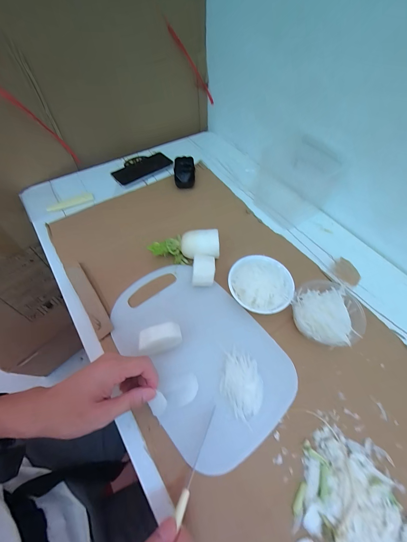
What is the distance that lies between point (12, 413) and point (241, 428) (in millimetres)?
277

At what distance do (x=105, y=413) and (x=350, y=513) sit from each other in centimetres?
31.3

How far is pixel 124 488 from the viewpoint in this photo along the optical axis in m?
0.478

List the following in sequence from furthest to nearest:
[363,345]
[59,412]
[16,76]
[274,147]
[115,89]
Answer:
1. [274,147]
2. [16,76]
3. [363,345]
4. [115,89]
5. [59,412]

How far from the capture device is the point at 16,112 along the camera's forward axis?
0.452 metres

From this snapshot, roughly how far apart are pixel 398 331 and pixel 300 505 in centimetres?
32.0

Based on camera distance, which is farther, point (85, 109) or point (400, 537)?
point (85, 109)

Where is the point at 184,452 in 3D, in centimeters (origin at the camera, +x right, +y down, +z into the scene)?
(-2.6, 23.9, 30.5)

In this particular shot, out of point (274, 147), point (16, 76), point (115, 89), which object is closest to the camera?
point (115, 89)

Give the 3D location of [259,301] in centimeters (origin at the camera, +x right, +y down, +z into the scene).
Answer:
(9.4, 5.1, 39.0)

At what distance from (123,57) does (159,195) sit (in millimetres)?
360

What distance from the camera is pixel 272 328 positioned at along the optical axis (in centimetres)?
40.5

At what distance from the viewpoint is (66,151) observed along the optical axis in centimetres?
57.0

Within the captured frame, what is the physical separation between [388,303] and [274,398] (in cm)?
36.6

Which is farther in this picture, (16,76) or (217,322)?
(16,76)

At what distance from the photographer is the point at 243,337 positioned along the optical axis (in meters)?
0.388

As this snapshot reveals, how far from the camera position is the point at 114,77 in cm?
29.2

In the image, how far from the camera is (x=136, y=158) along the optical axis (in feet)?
2.186

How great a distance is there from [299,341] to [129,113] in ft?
1.672

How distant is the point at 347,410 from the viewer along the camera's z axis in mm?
345

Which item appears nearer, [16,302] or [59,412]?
[59,412]

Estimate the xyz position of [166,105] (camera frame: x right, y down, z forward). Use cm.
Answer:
(-7.3, -32.6, 45.7)

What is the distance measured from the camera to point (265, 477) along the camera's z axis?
302 millimetres
